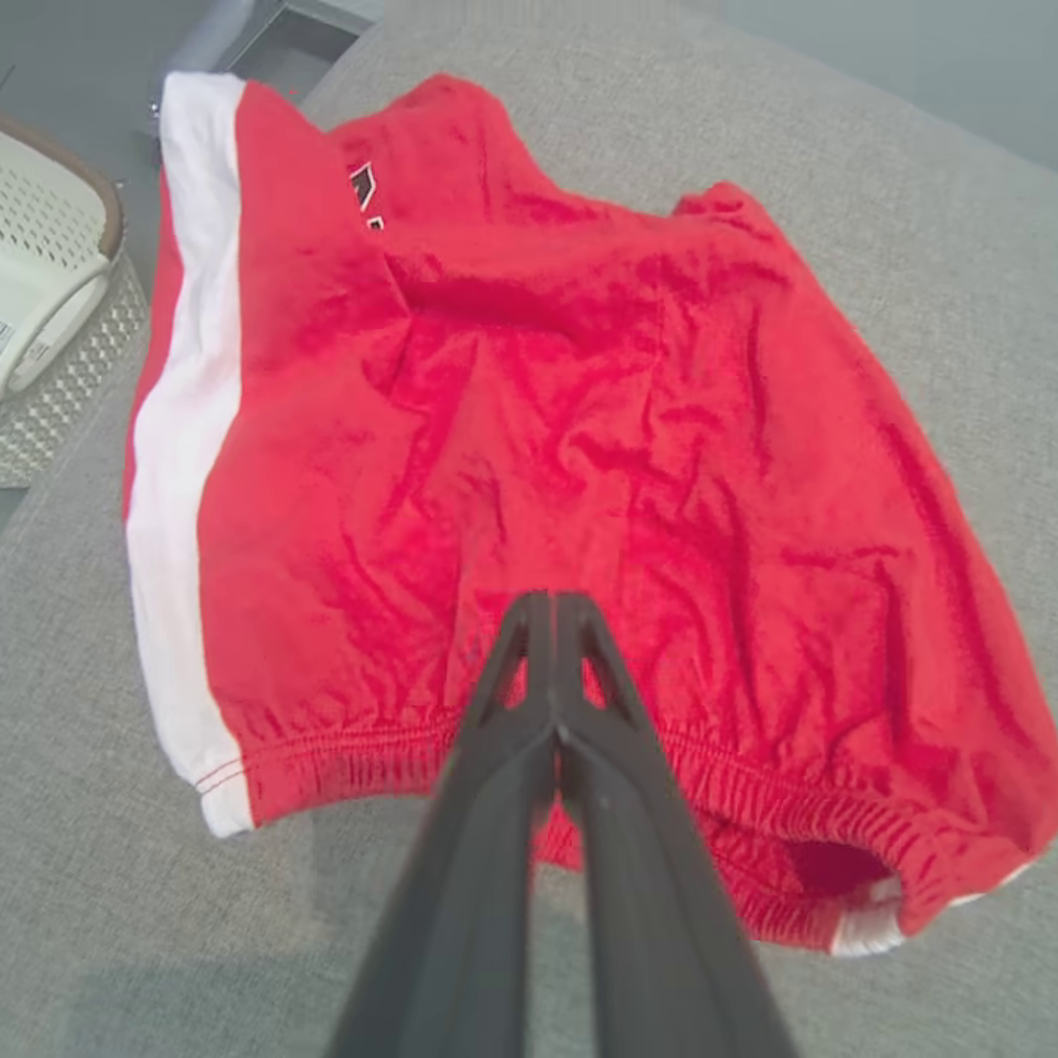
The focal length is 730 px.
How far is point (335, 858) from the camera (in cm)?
18.9
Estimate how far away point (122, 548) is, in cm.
21.6
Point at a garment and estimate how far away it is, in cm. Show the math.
Location: (509, 387)
Opposite edges: (135, 417), (997, 583)
Span in the image = sqrt((997 - 135)^2 + (583 - 417)^2) = 878 px
Actual span ≈ 24.9 cm
Distance = focal length * actual span / span in the image = 730 * 24.9 / 878 = 20.7 cm
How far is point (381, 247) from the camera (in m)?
0.209
